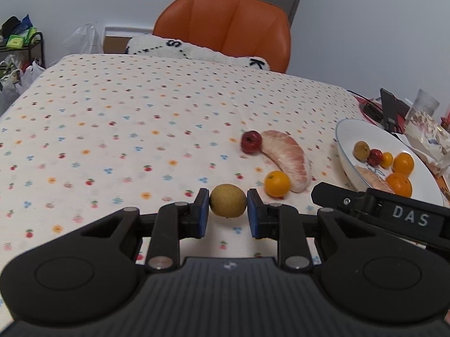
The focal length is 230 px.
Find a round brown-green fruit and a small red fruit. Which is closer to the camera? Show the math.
Round brown-green fruit: pixel (227, 201), depth: about 14.5 cm
Small red fruit: pixel (250, 142), depth: about 25.6 cm
Compare the depths: 14.5 < 25.6
Closer: round brown-green fruit
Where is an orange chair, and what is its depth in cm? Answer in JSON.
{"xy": [224, 28], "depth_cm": 76.8}
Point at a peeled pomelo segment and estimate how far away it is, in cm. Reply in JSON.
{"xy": [286, 159], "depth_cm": 24.9}
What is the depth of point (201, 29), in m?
0.759
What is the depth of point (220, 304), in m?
0.044
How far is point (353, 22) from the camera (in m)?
1.075
